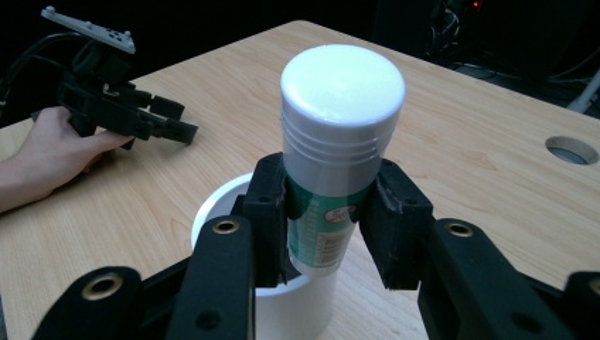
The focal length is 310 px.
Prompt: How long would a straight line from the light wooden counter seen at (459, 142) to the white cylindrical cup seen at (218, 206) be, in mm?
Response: 299 mm

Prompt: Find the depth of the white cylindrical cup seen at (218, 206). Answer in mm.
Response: 191 mm

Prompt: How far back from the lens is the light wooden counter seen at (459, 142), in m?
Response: 0.363 m

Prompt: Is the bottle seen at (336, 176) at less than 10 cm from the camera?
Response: yes

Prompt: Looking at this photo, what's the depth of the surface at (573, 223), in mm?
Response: 276 mm

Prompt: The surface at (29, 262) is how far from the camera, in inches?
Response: 10.7 in

